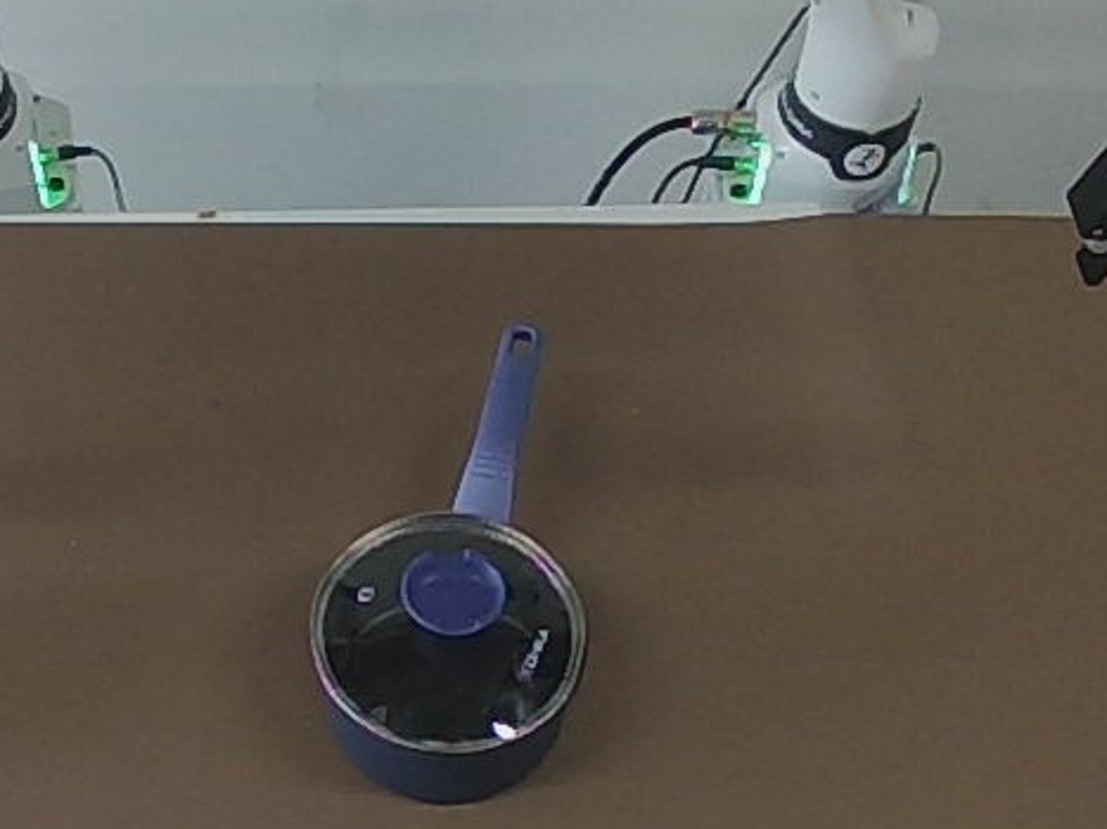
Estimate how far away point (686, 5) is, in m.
1.834
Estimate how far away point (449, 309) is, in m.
1.190
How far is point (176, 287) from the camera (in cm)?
120.0
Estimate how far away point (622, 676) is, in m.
0.990
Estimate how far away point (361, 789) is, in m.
0.938
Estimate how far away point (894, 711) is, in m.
0.978
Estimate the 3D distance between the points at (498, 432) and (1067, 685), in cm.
42.3
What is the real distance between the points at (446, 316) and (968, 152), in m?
1.200
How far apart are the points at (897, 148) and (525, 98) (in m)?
0.724
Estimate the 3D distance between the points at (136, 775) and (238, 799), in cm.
6.9
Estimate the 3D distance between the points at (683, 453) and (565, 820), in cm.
31.6
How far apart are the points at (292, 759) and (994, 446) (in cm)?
58.4
